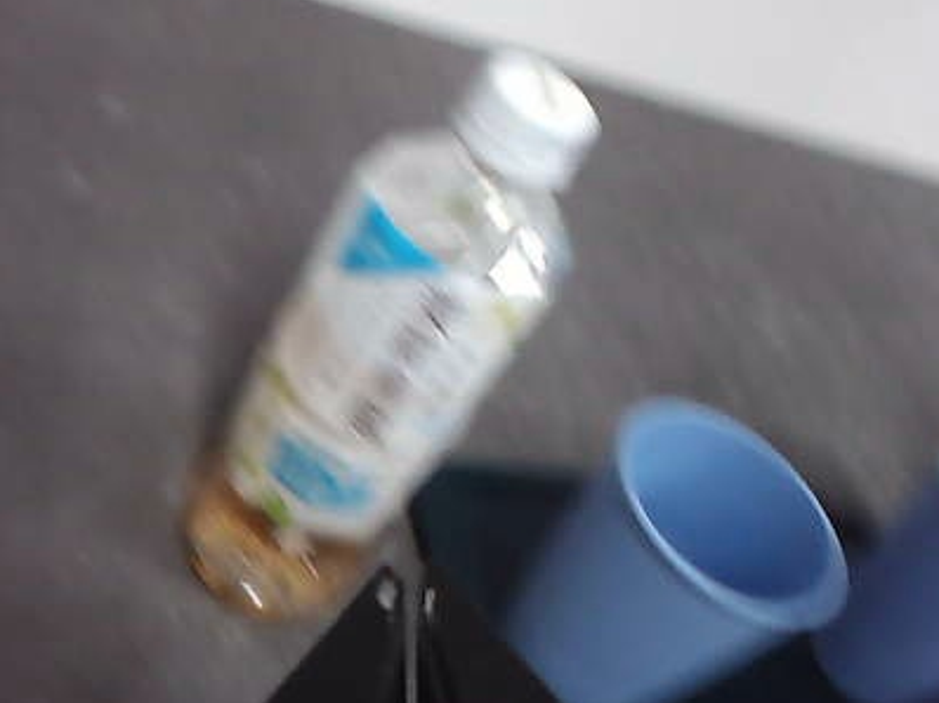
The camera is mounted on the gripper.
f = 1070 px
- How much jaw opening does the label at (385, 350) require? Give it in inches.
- 2.5 inches
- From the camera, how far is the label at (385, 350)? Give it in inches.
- 11.4 inches
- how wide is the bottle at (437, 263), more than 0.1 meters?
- No
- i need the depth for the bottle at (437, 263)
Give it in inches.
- 10.7 inches
